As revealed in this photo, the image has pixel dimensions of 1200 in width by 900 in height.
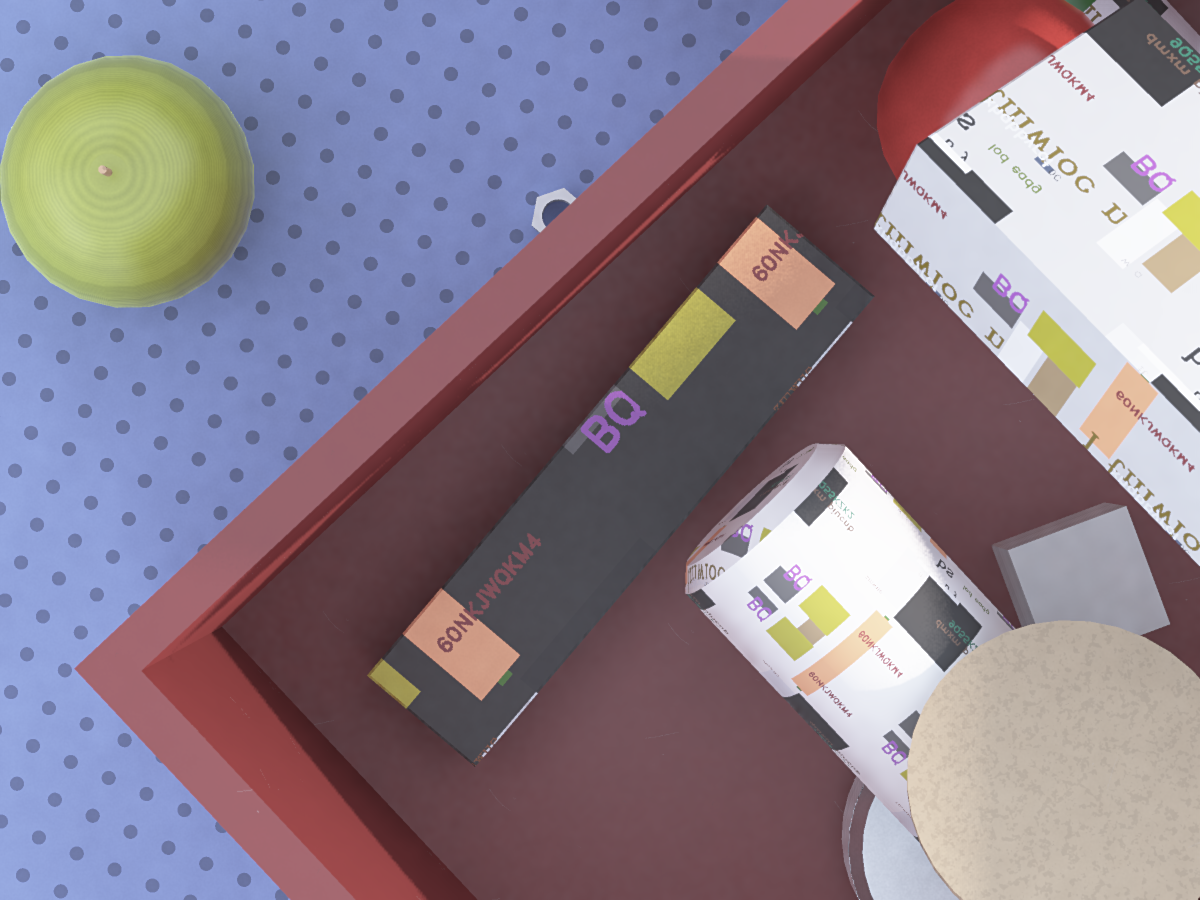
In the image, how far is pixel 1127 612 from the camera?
910mm

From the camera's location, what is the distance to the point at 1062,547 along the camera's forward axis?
35.83 inches

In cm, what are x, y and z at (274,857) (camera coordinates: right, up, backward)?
(-8.8, -11.0, -78.4)

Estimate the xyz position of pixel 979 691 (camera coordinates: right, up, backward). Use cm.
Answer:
(11.0, -7.0, -84.1)

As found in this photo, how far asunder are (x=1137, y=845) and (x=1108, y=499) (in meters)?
0.160

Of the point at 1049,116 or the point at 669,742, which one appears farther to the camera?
the point at 669,742

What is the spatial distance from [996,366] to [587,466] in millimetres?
143

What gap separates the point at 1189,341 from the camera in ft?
2.456

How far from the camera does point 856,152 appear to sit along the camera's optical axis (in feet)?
3.111

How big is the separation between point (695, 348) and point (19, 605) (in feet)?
0.785

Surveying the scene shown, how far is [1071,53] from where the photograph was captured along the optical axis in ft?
2.583

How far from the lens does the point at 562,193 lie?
0.943 m

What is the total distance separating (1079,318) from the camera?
74.8cm

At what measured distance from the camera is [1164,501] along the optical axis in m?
0.761

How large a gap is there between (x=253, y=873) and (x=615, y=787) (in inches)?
4.81

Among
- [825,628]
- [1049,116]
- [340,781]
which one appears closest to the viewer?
[1049,116]

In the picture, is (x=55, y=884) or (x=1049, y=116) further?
(x=55, y=884)

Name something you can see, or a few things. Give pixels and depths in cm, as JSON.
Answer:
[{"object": "block", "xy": [1082, 572], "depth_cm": 91.0}]
